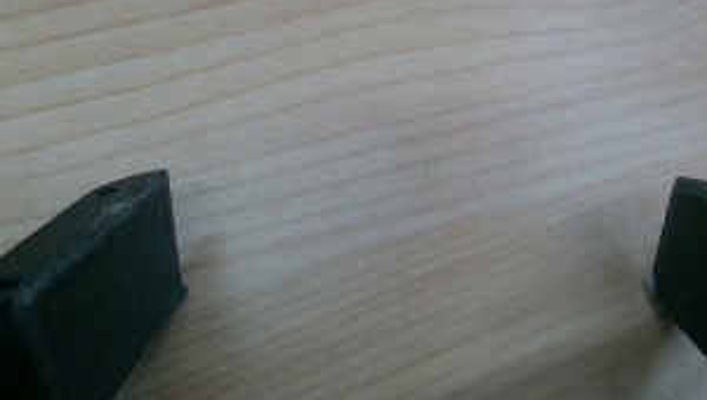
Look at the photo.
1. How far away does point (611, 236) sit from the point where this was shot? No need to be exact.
Its depth is about 10 cm.
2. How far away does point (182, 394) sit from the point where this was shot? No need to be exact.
Its depth is about 9 cm.
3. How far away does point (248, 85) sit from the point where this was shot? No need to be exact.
Its depth is about 11 cm.
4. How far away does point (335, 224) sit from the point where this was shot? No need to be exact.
Its depth is about 10 cm.
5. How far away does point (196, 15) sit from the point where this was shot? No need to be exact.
Its depth is about 12 cm.
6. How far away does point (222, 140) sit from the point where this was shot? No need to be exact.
Its depth is about 11 cm.
